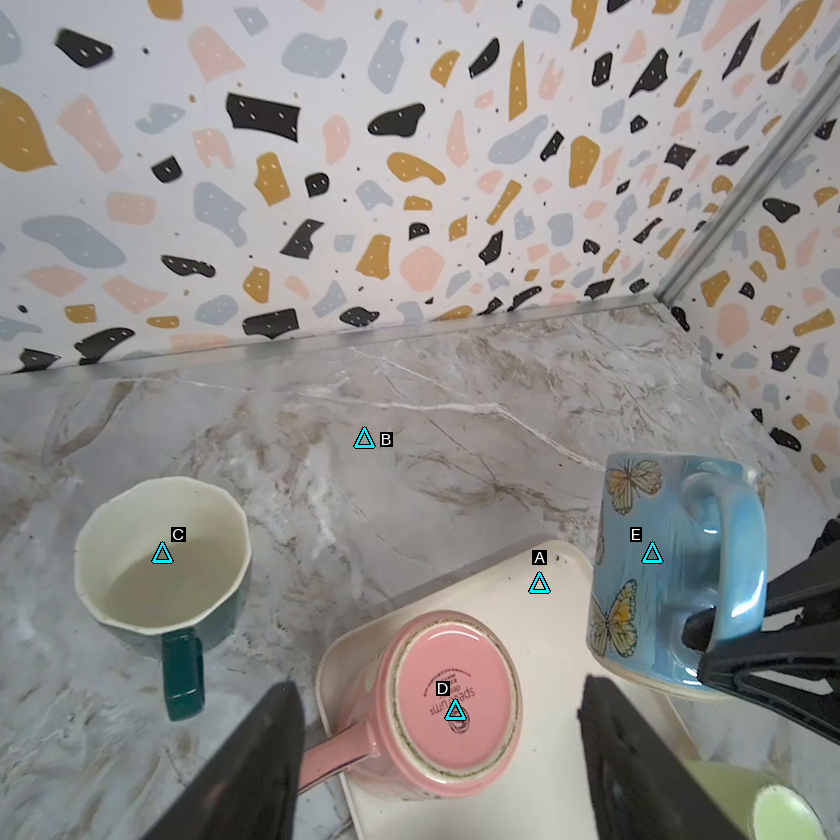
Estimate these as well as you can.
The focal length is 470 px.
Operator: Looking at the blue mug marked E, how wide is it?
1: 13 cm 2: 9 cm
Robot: 2: 9 cm
